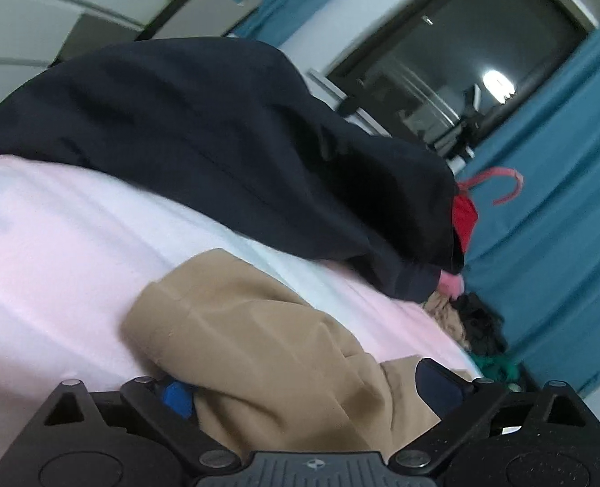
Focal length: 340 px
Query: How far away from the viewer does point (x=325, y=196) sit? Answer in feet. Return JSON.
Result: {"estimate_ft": 0.9}
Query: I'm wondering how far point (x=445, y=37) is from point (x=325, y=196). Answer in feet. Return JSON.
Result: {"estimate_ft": 5.3}
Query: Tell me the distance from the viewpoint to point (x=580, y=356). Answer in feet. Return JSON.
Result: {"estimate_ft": 4.2}
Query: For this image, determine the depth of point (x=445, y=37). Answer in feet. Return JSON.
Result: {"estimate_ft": 4.3}
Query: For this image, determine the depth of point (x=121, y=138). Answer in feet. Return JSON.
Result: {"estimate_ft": 0.6}
